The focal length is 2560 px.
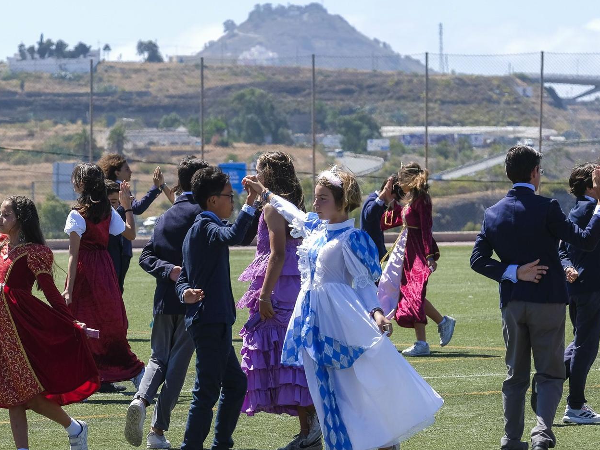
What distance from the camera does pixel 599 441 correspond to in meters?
16.6

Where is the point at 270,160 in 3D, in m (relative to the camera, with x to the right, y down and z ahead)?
(-0.19, -0.40, 16.06)

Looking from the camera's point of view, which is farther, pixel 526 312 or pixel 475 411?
pixel 475 411

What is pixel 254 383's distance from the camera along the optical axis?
1641 centimetres

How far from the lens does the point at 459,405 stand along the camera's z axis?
19544 millimetres

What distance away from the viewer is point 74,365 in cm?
1524

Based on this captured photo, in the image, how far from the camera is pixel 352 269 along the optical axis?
44.9ft

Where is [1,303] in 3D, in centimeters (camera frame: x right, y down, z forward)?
(-176, 46, 1502)

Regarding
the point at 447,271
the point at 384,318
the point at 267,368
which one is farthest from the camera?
the point at 447,271

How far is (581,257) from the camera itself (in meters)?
18.5

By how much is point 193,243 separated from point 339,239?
3.66 feet

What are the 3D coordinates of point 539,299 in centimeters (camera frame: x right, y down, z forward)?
(135, 42, 1443)

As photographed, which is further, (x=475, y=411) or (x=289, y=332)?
(x=475, y=411)

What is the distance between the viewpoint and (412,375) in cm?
1374

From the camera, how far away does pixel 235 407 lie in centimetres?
1488

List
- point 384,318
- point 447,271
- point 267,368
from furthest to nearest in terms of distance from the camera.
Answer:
point 447,271 > point 267,368 > point 384,318

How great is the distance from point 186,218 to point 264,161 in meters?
0.77

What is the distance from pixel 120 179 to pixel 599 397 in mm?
4467

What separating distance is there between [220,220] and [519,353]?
1.88 metres

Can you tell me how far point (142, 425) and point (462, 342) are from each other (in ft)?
39.7

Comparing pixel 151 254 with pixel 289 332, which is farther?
pixel 151 254

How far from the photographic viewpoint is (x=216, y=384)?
1444 cm

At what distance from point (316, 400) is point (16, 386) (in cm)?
212
